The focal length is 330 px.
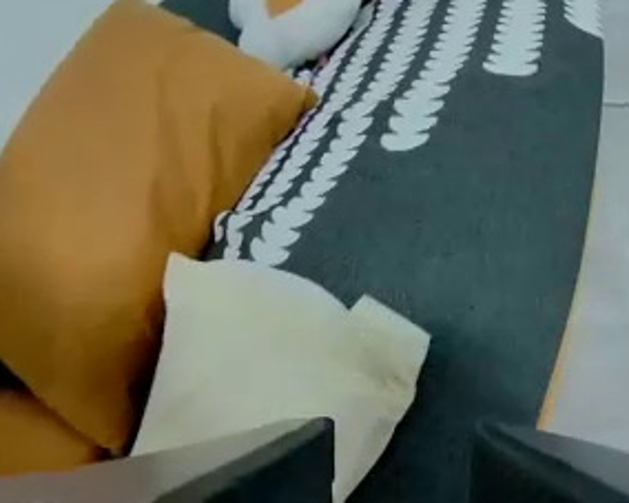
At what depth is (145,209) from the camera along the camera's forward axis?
34.1 cm

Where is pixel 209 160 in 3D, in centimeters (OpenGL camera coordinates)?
(-11.3, 9.5, -35.5)

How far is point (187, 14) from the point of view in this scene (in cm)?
60.4

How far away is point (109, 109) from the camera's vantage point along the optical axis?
0.341 metres

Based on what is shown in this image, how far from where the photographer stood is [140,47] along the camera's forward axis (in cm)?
34.9

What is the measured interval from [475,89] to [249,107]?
0.787ft

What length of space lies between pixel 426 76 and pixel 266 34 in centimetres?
35.6

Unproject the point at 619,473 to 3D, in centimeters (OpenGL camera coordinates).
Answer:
(6.4, -5.1, -4.6)

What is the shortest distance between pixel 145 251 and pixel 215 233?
7.5 centimetres

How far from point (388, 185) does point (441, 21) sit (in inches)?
9.17

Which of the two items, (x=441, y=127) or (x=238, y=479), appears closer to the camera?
(x=238, y=479)

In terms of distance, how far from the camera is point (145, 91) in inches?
13.41

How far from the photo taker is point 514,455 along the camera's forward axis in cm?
6.8

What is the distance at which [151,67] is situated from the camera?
0.345 m

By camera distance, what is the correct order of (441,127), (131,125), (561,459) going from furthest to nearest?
(131,125), (441,127), (561,459)

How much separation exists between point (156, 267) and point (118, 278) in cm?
4.1

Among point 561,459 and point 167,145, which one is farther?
point 167,145

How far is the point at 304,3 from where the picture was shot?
445mm

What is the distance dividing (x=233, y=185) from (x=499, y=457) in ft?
1.156

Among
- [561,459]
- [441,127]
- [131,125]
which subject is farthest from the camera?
[131,125]

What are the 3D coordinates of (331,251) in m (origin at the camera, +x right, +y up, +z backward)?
(0.011, 0.000, -0.233)

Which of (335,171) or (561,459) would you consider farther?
(335,171)

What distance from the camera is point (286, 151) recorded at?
1.207 ft
